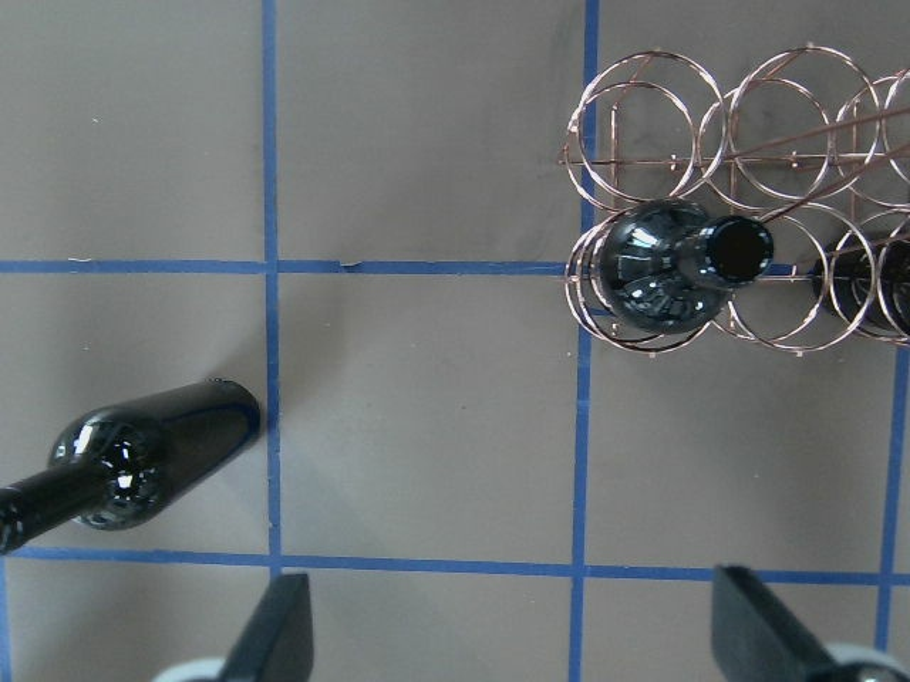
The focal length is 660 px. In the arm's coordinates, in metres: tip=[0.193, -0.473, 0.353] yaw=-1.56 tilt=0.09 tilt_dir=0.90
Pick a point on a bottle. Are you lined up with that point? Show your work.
Bottle: pixel (128, 458)
Spot straight below the gripper: (506, 398)
Gap right in the picture: about -0.207 m
Gap up in the picture: about -0.010 m
Picture right, in the arm's axes = (cos(yaw), sin(yaw)) = (cos(-1.56), sin(-1.56)) = (0.011, -1.000)
Picture up, in the arm's axes = (-sin(yaw), cos(yaw)) = (1.000, 0.011)
Move = gap right * picture right + gap up * picture up = -0.207 * (0.011, -1.000) + (-0.010) * (1.000, 0.011) = (-0.012, 0.207) m
New position = tip + move = (0.193, -0.473) + (-0.012, 0.207) = (0.181, -0.266) m
Distance to move = sqrt((-0.012)^2 + 0.207^2) = 0.207 m
Lined up (within 0.02 m)? 0.207 >= 0.02, so no
